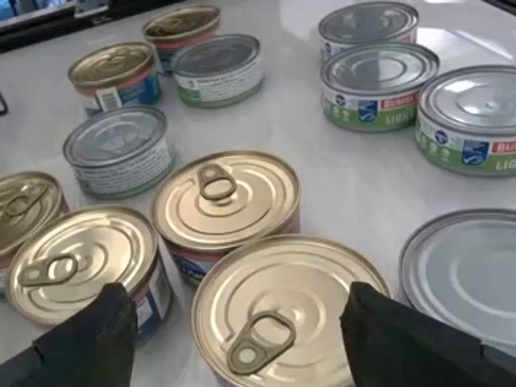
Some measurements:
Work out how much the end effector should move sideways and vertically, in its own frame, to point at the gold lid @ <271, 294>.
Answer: 2.5 centimetres to the right, 4.7 centimetres down
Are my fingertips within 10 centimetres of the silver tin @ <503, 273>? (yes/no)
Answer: no
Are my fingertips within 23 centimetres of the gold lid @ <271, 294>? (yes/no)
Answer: yes
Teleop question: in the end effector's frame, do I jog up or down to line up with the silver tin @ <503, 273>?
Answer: down
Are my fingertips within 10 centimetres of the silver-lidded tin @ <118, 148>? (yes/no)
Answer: no
